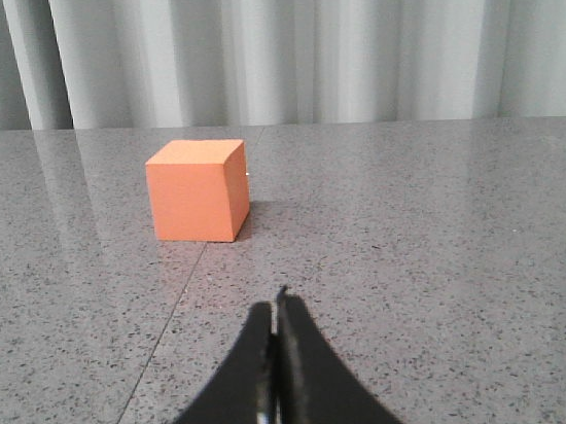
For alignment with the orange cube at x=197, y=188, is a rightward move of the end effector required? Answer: No.
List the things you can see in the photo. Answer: An orange block on a speckled grey surface, a pale curtain-like backdrop and a dark pointed gripper part at the bottom edge.
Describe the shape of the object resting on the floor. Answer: A cube-like block
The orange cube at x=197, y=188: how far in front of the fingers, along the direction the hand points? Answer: 246 mm.
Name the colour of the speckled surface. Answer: Grey
